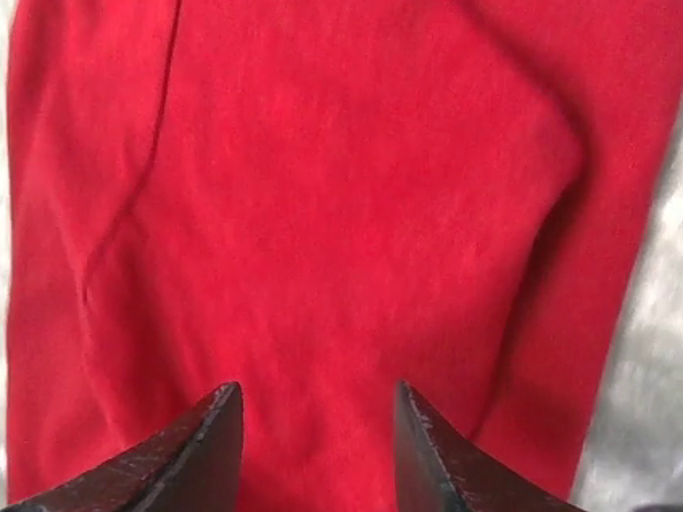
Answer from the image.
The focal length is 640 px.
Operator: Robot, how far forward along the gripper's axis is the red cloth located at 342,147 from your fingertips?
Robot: Approx. 7.3 cm.
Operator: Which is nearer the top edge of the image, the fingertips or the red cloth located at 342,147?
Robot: The red cloth located at 342,147.
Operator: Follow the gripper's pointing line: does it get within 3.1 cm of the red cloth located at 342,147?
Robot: Yep
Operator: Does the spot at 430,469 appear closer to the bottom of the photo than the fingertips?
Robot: Yep.
